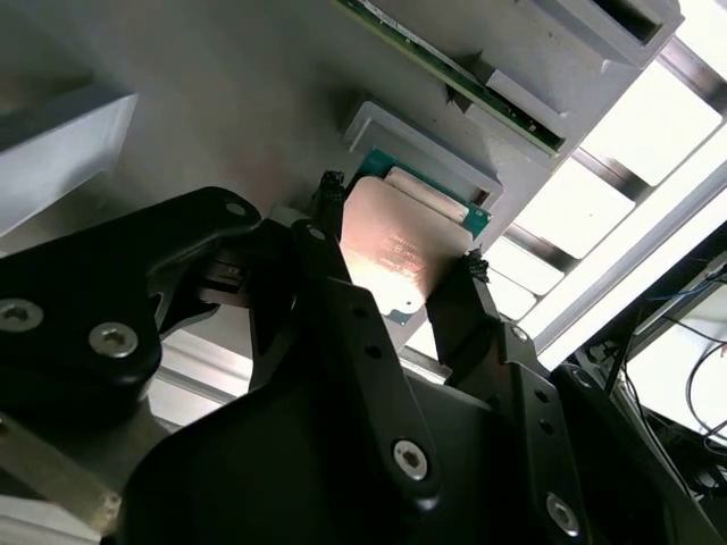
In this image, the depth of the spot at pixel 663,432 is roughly 147 centimetres.
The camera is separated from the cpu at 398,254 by 15 centimetres.
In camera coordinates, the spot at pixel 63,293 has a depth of 7 centimetres.
